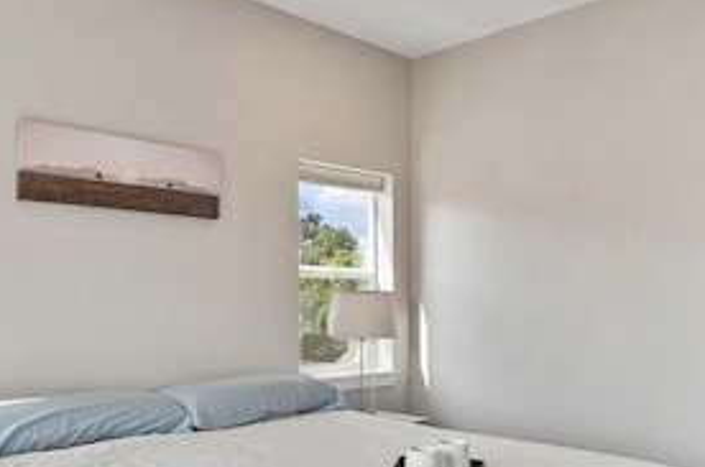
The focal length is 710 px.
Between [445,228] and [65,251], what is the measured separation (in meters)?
2.32

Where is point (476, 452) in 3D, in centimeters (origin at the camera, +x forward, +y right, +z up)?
(251, 44, -80)

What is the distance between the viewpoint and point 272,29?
3928mm

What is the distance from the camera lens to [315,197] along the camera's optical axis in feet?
13.7

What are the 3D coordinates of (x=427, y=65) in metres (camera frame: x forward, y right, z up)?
(4.68, 0.46, 1.03)

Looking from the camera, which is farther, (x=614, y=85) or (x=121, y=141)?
(x=614, y=85)

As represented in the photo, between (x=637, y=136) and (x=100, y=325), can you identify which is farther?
(x=637, y=136)

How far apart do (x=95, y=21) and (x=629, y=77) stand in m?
2.57

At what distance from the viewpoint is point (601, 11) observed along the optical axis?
12.7ft

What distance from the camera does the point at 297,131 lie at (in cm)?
401

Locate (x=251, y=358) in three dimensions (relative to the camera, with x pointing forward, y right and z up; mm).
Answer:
(3607, -530, -662)

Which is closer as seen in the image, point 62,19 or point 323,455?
point 323,455

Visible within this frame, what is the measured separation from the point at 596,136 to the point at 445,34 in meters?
1.09

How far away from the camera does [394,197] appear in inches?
180

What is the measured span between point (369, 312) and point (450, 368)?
85 centimetres

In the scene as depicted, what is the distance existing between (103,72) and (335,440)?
190 cm

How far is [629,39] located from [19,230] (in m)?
3.02

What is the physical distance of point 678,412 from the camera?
3.40m

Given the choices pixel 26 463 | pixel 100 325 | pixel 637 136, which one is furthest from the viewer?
pixel 637 136

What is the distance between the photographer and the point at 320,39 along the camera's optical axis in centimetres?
419

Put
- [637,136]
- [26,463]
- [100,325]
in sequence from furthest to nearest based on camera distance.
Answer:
[637,136], [100,325], [26,463]

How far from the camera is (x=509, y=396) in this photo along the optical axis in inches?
158

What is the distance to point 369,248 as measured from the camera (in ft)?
14.8
